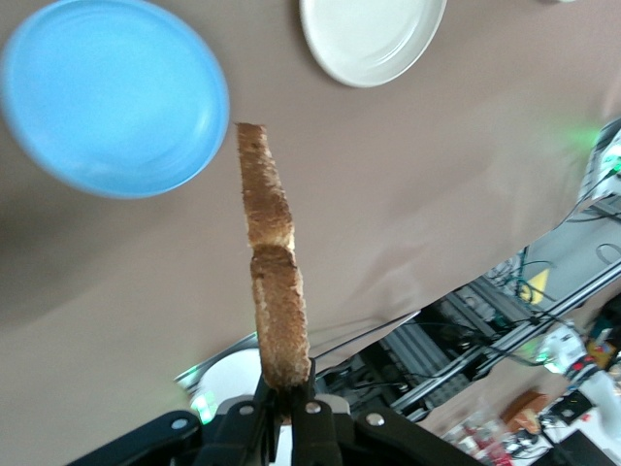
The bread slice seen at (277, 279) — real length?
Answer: Looks like 0.114 m.
